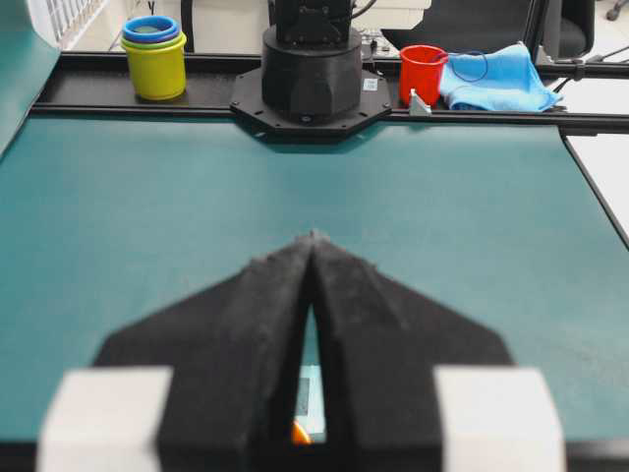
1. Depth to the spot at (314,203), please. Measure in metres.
0.678 metres
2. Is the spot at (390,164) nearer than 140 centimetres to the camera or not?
yes
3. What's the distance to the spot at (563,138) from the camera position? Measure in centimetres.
82.9 centimetres
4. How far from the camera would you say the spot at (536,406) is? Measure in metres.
0.090 metres
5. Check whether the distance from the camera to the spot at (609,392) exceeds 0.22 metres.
no
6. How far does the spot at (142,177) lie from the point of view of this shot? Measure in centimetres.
71.4 centimetres
